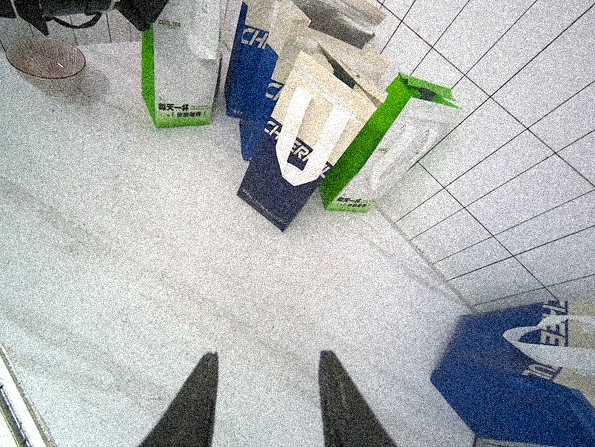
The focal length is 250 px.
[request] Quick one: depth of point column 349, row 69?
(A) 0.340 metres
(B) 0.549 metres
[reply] A
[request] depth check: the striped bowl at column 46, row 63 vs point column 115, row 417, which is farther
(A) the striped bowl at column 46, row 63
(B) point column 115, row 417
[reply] A
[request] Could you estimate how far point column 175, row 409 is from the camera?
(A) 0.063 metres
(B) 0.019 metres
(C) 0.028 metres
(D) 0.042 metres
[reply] A
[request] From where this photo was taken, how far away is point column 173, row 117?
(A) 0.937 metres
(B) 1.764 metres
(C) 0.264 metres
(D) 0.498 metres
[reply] D
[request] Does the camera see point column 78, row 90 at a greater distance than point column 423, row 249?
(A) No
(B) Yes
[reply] A
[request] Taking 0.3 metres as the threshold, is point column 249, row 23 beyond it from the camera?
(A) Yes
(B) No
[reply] A
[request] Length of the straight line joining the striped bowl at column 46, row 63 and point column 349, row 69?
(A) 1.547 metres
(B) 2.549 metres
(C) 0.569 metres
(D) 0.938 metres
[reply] C
